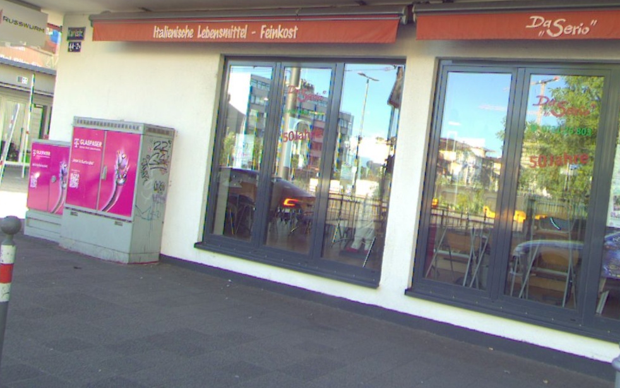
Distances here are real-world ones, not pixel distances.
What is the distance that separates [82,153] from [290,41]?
3470 millimetres

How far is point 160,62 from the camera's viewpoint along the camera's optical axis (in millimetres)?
8700

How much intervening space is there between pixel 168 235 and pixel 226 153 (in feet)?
4.21

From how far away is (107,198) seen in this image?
8.37 m

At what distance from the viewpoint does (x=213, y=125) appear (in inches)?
319

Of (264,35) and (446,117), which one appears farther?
(264,35)

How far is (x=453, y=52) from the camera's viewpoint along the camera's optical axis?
244 inches

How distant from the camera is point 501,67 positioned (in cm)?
594

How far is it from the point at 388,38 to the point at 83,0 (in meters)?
4.76

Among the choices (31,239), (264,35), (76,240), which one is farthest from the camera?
(31,239)

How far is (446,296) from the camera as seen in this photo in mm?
6169

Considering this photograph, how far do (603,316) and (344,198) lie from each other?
5369 mm

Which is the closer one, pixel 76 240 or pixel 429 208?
pixel 429 208

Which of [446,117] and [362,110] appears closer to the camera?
[446,117]

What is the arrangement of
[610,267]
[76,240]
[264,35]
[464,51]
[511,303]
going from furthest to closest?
[76,240] → [264,35] → [464,51] → [511,303] → [610,267]

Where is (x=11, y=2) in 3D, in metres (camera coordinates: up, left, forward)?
(2.69, 4.31, 9.57)

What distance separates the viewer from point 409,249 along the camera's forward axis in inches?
252

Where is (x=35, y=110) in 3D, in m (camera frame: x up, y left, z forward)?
(3.96, 13.32, 32.15)

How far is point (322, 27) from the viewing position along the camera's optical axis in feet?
22.0

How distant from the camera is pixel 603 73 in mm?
5370

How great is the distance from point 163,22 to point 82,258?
3056mm

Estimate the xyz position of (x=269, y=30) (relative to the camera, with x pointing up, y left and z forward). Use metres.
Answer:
(1.78, 0.45, 7.11)

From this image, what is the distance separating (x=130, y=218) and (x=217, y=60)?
2188 millimetres
